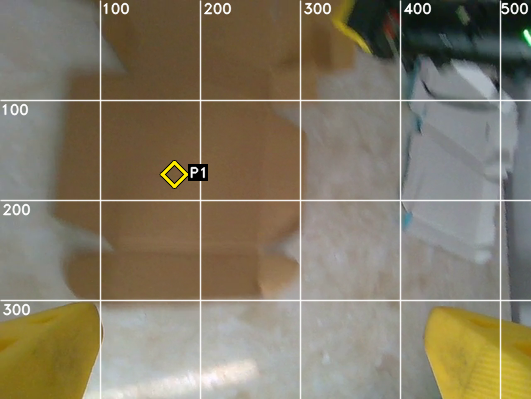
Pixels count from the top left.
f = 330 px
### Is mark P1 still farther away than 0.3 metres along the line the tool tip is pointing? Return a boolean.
False

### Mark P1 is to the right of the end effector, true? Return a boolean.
False

